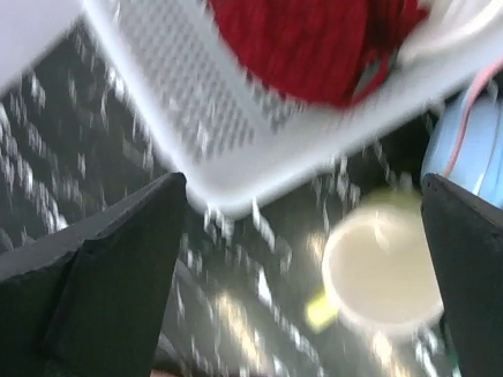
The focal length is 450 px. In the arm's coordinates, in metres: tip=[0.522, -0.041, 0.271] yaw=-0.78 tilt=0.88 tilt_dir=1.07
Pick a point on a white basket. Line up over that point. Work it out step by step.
White basket: pixel (244, 145)
Where the gripper would land: (398, 139)
Offset right in the picture ≈ -0.126 m
Offset up in the picture ≈ -0.004 m
Picture right, in the arm's axes = (cos(yaw), sin(yaw)) = (cos(-0.78), sin(-0.78)) = (0.711, -0.703)
Picture up, in the arm's axes = (-sin(yaw), cos(yaw)) = (0.703, 0.711)
Move = offset right · picture right + offset up · picture up = -0.126 · (0.711, -0.703) + (-0.004) · (0.703, 0.711) = (-0.092, 0.086) m
Goal = tip + move = (0.522, -0.041) + (-0.092, 0.086) = (0.430, 0.045) m
Length of the move = √((-0.092)² + 0.086²) = 0.126 m
Lined up before moving (within 0.02 m)? 0.126 ≥ 0.02, so no
